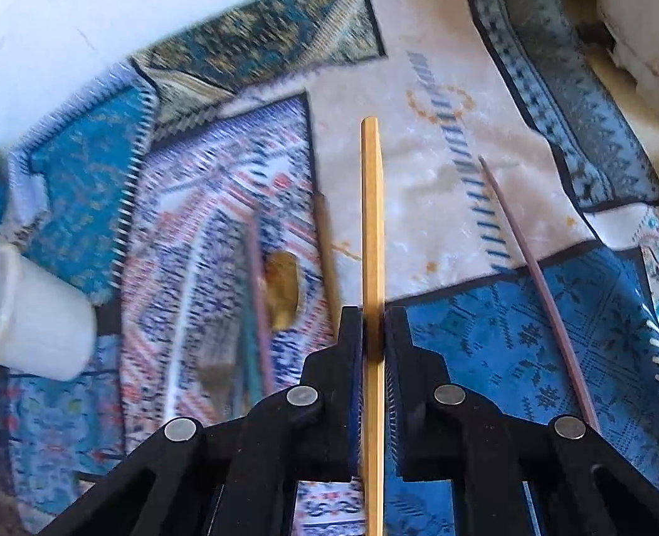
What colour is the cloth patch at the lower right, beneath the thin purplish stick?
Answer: The cloth patch there is blue.
Along the viewing direction, how far away is the brown chopstick located at (328,255)?
Answer: ~23.9 centimetres
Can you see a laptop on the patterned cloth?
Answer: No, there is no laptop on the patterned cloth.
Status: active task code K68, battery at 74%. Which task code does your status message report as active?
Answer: Task code K68
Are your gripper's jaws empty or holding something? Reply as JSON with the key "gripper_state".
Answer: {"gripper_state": "holding something"}
